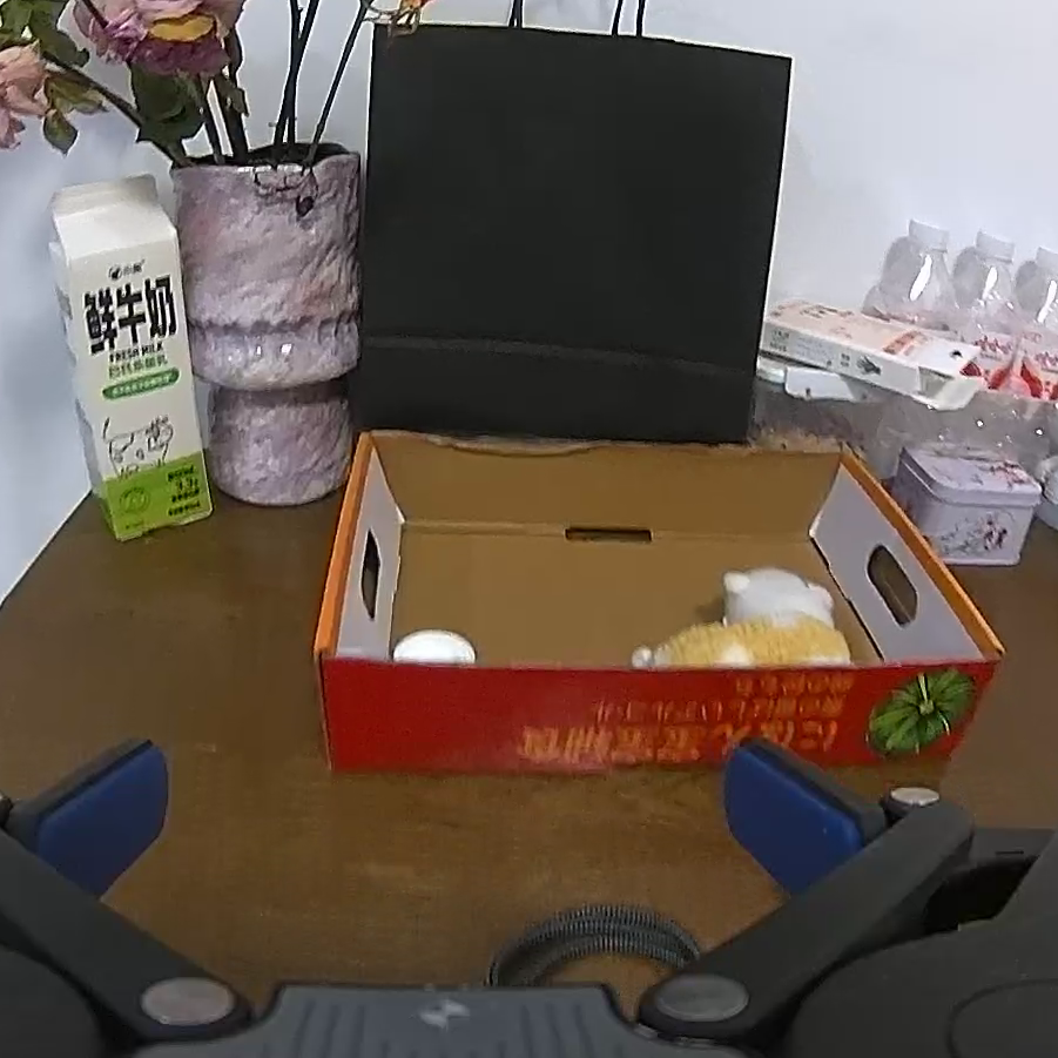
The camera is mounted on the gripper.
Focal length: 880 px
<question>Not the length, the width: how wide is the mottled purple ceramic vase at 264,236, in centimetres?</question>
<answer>About 11.1 centimetres</answer>
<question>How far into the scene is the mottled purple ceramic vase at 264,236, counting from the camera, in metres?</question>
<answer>About 0.503 metres</answer>
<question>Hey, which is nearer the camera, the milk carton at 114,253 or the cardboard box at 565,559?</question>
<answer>The milk carton</answer>
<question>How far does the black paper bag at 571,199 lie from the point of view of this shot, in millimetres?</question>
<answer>About 494 millimetres</answer>
